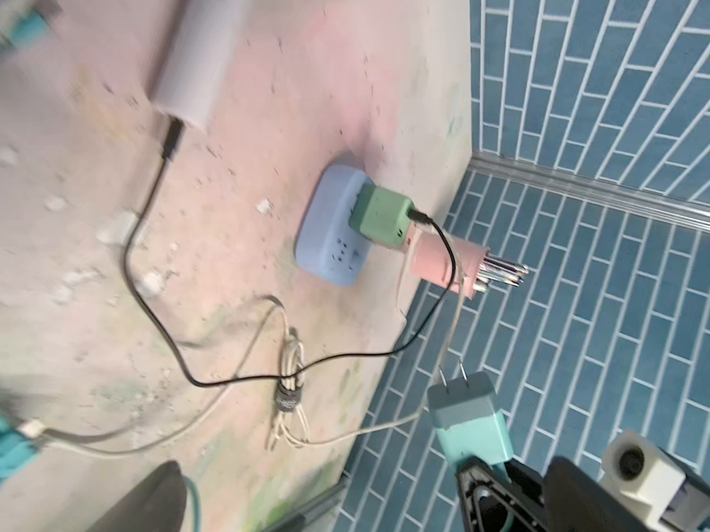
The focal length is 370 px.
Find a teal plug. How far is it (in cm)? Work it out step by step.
Location: (464, 408)
Endpoints: (437, 437), (504, 418)
Size in pixels = sqrt((504 - 437)^2 + (437 - 418)^2) = 70 px
Physical size ≈ 4.1 cm
Distance from the camera = focal length * physical size / size in pixels = 370 * 4.1 / 70 = 21.7 cm
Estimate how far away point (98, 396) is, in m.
0.199
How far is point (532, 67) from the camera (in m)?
0.573
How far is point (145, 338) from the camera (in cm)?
21.4
